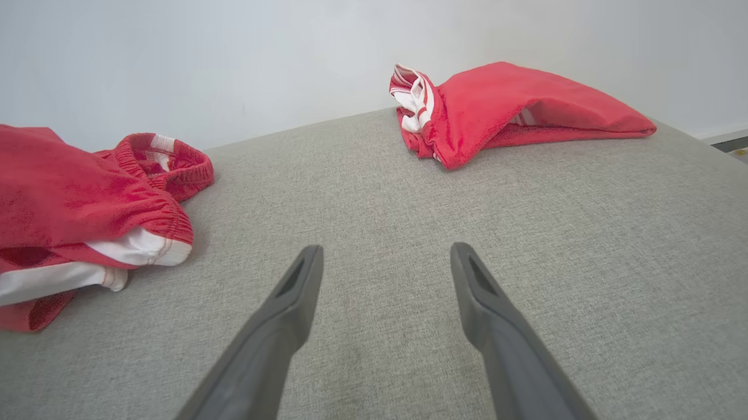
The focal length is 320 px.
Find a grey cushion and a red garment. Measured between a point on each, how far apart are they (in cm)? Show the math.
Grey cushion: at (642, 241), depth ≈ 17.7 cm
Red garment: at (503, 104), depth ≈ 24.2 cm
Difference across the image ≈ 12.0 cm
Depth difference = 24.2 − 17.7 = 6.5 cm
Total distance = √(difference across the image² + depth difference²) = √(12.0² + 6.5²) = 13.6 cm
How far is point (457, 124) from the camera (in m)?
0.26
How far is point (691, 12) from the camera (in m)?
0.54
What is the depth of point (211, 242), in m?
0.22
